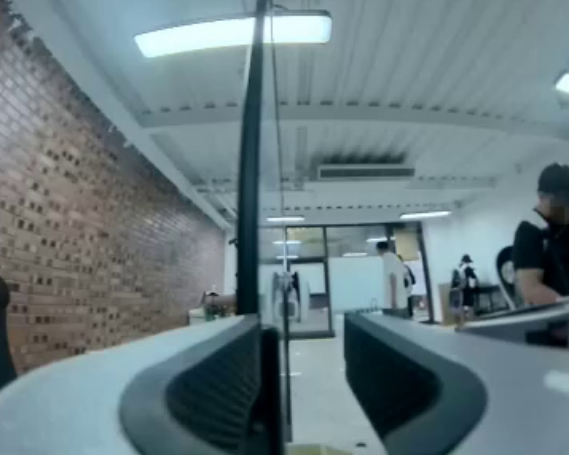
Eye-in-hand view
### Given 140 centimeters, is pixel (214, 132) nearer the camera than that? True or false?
False

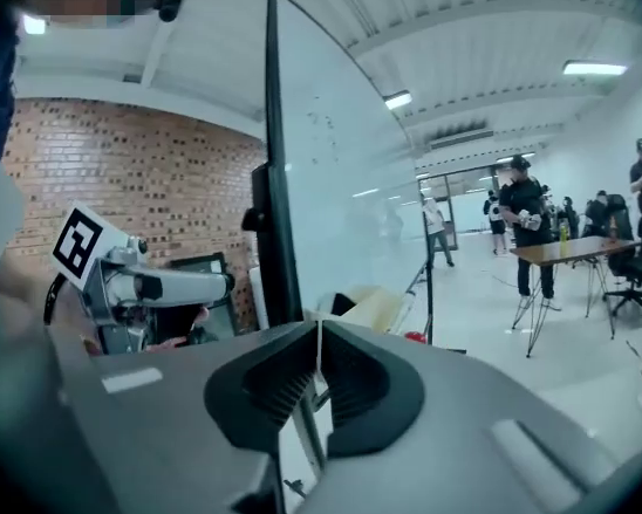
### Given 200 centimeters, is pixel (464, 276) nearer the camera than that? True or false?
False

